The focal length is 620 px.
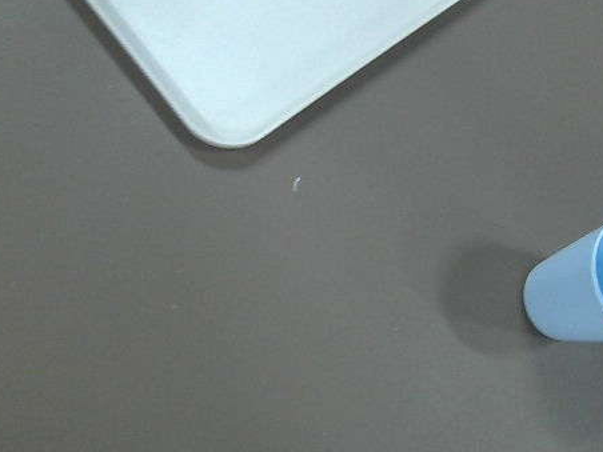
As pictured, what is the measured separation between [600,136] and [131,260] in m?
0.37

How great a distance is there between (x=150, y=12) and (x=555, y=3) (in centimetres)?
33.0

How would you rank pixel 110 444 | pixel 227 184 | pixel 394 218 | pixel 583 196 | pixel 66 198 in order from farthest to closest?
pixel 583 196 → pixel 394 218 → pixel 227 184 → pixel 66 198 → pixel 110 444

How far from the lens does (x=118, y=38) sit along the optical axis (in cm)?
39.4

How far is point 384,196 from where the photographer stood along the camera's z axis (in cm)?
42.6

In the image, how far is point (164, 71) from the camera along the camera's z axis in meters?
0.41

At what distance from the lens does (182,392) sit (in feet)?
1.15

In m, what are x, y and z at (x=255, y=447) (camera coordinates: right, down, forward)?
(-0.027, 0.129, 0.354)

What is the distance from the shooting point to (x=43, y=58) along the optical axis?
387 mm

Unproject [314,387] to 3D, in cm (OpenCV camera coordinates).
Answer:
(0.8, 9.9, 37.4)

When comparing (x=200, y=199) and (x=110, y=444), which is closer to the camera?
(x=110, y=444)

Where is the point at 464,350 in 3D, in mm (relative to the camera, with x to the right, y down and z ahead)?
(109, 83, 409)

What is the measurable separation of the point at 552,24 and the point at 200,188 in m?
0.33

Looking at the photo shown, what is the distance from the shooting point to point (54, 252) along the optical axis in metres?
0.35

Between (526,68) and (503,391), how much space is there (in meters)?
0.25

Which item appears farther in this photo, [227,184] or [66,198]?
[227,184]

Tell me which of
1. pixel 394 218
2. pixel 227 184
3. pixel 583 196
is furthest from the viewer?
pixel 583 196

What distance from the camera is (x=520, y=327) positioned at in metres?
0.43

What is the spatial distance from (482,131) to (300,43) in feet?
0.48

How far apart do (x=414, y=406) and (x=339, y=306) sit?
79 mm

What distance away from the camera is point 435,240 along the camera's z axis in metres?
0.43

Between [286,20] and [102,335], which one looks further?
[286,20]

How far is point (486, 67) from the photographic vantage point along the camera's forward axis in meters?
0.48
